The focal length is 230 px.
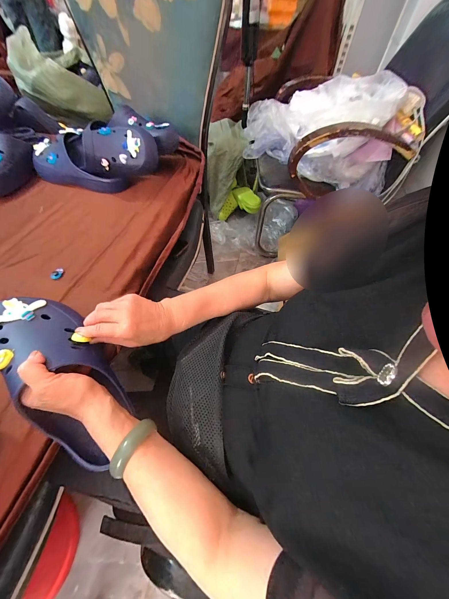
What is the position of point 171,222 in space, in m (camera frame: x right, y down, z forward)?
(-0.133, -0.193, 0.576)

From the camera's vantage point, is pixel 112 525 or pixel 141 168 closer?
pixel 112 525

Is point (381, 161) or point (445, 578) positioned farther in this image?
point (381, 161)

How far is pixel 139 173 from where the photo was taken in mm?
574

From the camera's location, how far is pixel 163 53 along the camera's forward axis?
0.646 metres

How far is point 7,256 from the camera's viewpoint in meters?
0.464

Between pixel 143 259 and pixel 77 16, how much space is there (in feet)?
2.313

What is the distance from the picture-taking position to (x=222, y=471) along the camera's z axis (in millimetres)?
282

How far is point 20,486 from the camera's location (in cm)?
29.3

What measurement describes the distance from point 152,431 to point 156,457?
0.108 feet

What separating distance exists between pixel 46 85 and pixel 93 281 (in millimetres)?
1069

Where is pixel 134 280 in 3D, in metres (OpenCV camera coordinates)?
(-0.180, -0.037, 0.456)

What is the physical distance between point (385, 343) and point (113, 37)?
942 millimetres

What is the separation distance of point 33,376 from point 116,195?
501mm

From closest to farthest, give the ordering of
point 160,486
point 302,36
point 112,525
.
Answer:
point 160,486 → point 112,525 → point 302,36

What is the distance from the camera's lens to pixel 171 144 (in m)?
0.610

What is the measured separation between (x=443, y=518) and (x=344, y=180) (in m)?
1.018

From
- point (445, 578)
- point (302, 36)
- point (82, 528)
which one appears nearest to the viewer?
point (445, 578)

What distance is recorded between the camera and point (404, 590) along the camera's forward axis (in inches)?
4.93

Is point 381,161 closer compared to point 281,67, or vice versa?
point 381,161

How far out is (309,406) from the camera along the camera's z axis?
19.9 centimetres

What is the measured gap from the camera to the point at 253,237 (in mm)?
1380

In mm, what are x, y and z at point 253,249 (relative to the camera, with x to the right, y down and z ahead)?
(170, -290, 1322)
